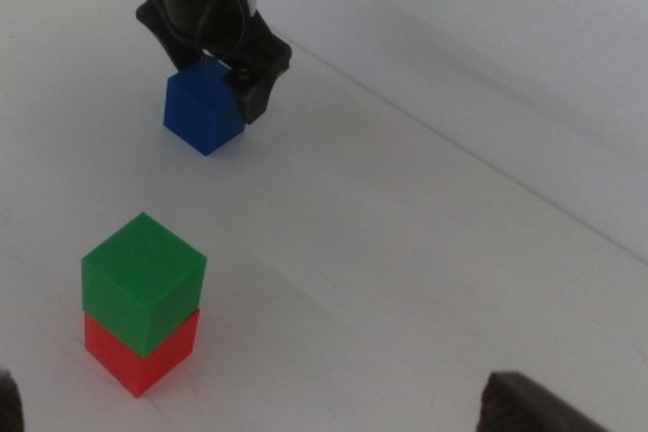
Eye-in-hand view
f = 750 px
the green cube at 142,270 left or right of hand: Left.
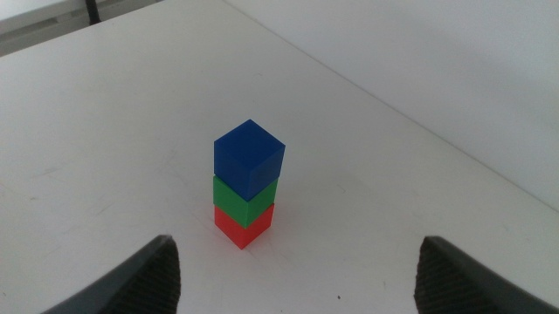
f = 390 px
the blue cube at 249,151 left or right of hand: Left.
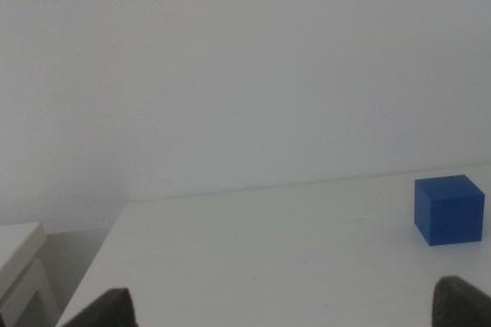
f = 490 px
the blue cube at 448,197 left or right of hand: Right.
